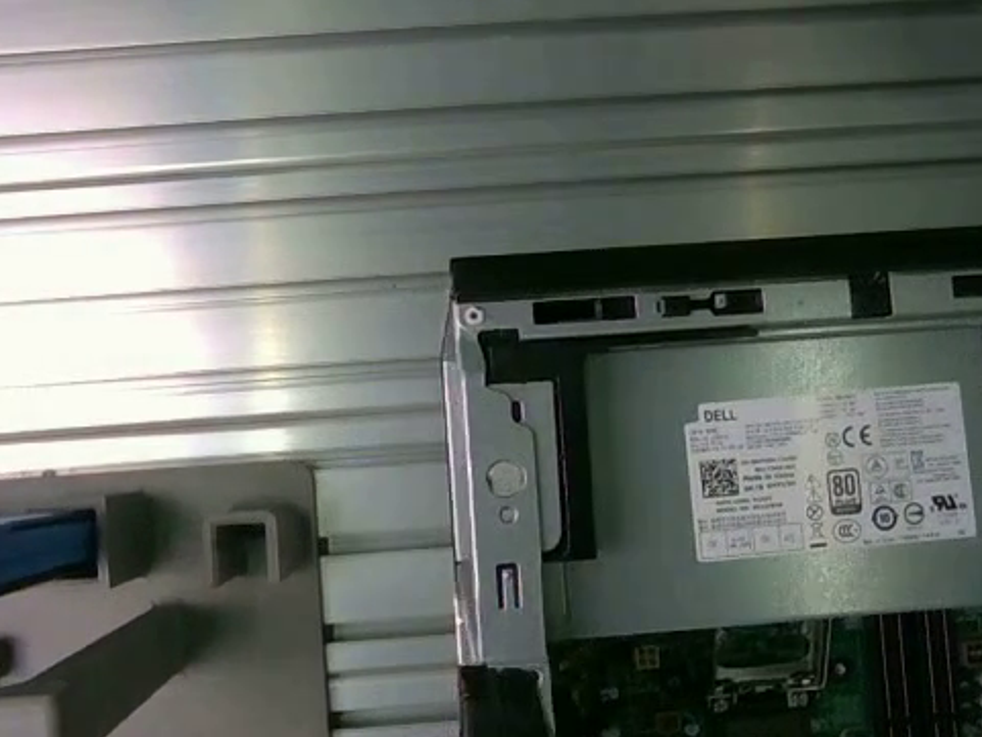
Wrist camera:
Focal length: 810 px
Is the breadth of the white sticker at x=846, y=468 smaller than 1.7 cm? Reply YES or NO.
NO.
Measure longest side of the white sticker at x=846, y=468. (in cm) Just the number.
7.6
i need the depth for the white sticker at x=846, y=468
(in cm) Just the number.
21.8
